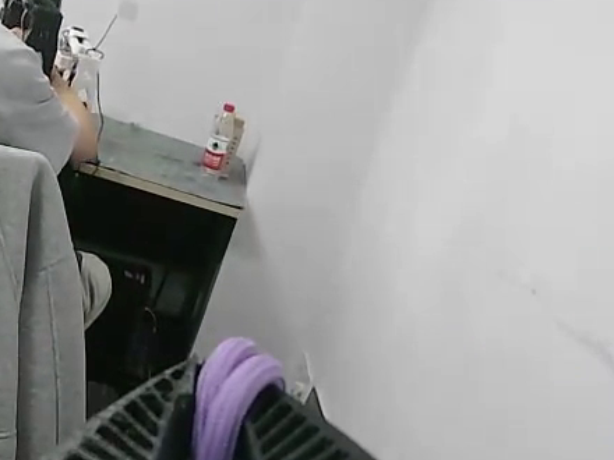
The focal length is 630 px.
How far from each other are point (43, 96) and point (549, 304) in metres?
0.73

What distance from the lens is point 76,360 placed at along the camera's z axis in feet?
2.63

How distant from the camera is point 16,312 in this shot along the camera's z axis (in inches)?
27.91

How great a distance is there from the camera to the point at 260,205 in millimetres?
2004

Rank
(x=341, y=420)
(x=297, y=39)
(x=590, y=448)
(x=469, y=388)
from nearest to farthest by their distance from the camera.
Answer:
(x=590, y=448), (x=469, y=388), (x=341, y=420), (x=297, y=39)

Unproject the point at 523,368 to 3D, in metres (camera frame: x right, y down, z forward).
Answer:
(0.273, 0.176, 0.820)

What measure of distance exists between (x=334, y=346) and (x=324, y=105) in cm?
72.8

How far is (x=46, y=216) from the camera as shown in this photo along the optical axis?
0.71m

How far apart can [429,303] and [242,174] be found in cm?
104.8

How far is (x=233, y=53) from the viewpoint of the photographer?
6.745 feet

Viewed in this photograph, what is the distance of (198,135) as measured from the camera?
2.16 m

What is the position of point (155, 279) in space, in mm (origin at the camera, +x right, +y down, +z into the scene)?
(-498, 163, 2043)

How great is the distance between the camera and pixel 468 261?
1045 millimetres

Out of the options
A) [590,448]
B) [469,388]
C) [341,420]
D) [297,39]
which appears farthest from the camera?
[297,39]

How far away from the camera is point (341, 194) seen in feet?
6.20

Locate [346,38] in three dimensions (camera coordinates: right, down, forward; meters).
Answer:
(0.111, -0.548, 1.864)

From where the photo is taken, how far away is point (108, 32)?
78.25 inches

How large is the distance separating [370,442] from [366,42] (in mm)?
1117

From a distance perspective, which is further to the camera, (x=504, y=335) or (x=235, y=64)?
(x=235, y=64)

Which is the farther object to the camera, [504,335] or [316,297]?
[316,297]

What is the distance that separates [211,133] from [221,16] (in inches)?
14.53

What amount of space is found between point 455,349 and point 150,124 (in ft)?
4.79

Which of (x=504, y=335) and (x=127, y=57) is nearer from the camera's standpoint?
(x=504, y=335)
